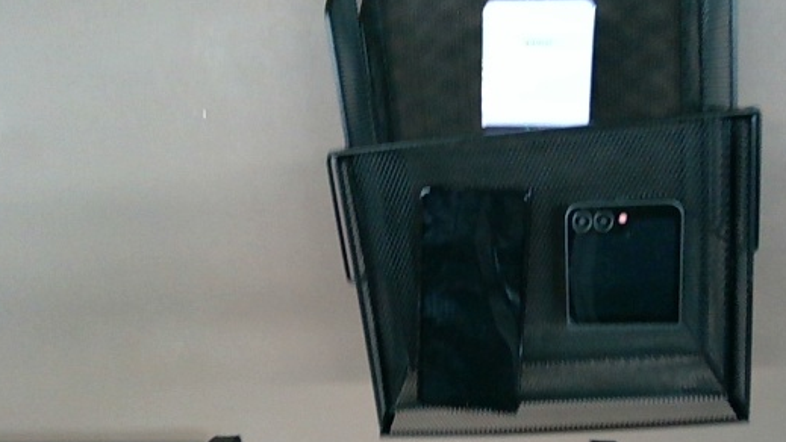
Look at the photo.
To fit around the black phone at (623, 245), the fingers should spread 7.0 cm.
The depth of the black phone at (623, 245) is 36.5 cm.
